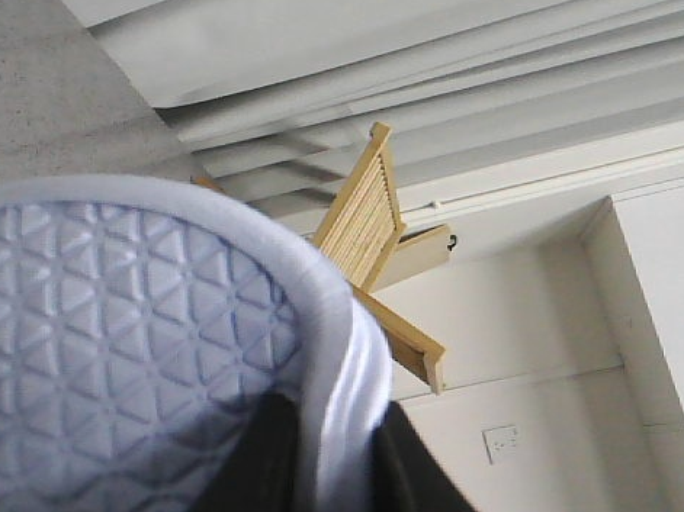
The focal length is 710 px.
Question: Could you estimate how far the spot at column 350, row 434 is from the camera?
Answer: The spot at column 350, row 434 sits about 0.097 m away.

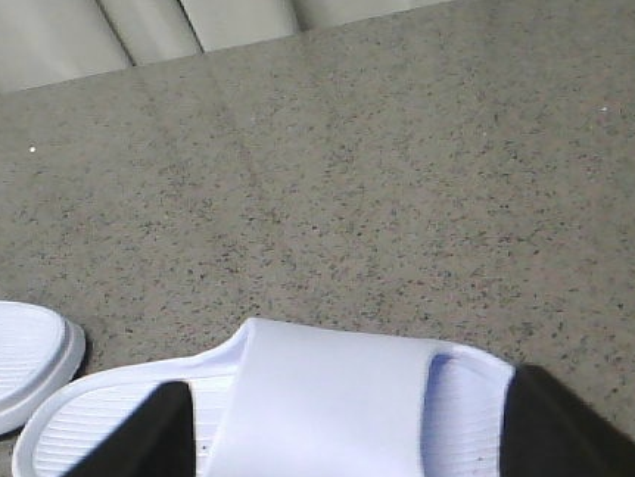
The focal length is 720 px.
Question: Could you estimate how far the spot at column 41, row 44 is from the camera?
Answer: The spot at column 41, row 44 sits about 0.704 m away.

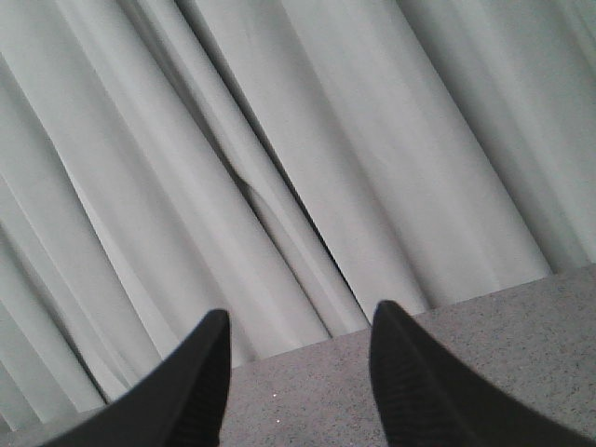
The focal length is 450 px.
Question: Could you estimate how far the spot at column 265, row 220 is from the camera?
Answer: The spot at column 265, row 220 sits about 0.741 m away.

